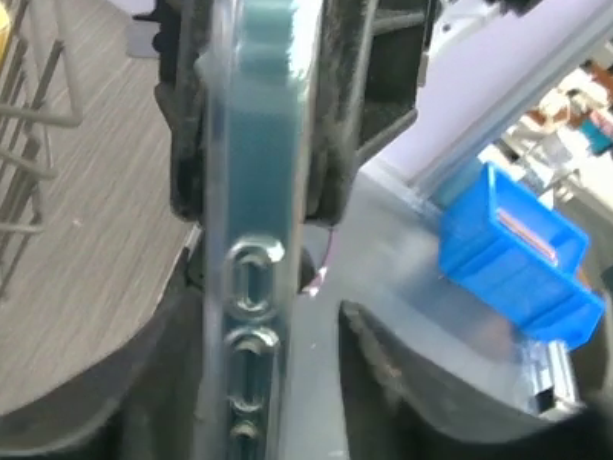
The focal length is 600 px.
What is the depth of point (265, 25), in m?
0.062
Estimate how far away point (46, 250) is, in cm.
50.4
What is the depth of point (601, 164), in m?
1.332
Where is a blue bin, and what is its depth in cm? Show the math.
Location: (512, 252)
Edges: (451, 206), (600, 317)
Size in pixels = sqrt((600 - 451)^2 + (317 - 206)^2) = 186 px
Physical size ≈ 24.9 cm
Depth = focal length * physical size / size in pixels = 600 * 24.9 / 186 = 80.3 cm
